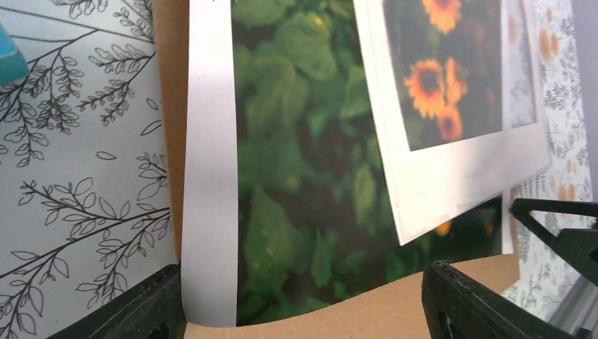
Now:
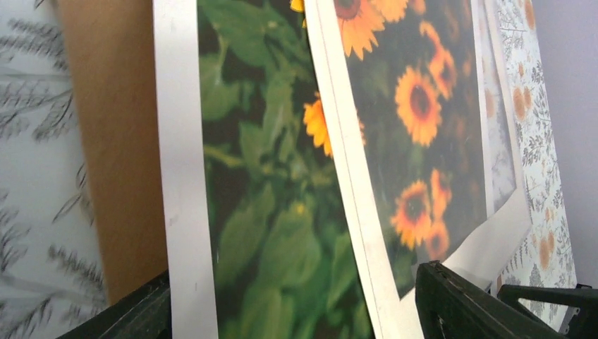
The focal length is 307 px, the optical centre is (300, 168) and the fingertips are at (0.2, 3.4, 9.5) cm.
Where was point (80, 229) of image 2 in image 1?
out of view
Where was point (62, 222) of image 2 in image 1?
out of view
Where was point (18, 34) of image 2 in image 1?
out of view
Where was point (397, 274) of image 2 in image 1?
[409, 131]
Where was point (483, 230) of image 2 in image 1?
[497, 138]
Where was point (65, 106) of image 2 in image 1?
out of view
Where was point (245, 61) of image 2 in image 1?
out of view
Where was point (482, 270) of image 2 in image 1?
[495, 176]
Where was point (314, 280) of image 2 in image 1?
[329, 86]
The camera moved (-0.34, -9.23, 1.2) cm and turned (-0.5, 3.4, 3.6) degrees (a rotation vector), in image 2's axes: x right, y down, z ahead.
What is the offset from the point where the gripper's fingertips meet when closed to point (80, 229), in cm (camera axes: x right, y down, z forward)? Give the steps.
Same point in image 1: out of view, so can't triangulate
Estimated depth ≈ 9.1 cm
Right of the camera = (x - centre x) * depth / focal length = (80 - 300) * 9.1 / 307 = -6.5 cm
Down from the camera = (y - centre y) * depth / focal length = (229 - 168) * 9.1 / 307 = 1.8 cm
Offset = (right, down, depth) - fingertips = (-6.5, 1.8, 9.1) - (0.2, 3.4, 9.5) = (-6.7, -1.6, -0.4) cm
Is that point where the fingertips would close? no
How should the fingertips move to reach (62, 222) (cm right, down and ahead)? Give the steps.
Same point in image 1: out of view, so can't triangulate
Estimated depth ≈ 8.9 cm
Right of the camera = (x - centre x) * depth / focal length = (62 - 300) * 8.9 / 307 = -6.9 cm
Down from the camera = (y - centre y) * depth / focal length = (222 - 168) * 8.9 / 307 = 1.6 cm
Offset = (right, down, depth) - fingertips = (-6.9, 1.6, 8.9) - (0.2, 3.4, 9.5) = (-7.1, -1.8, -0.6) cm
Is that point where the fingertips would close? no
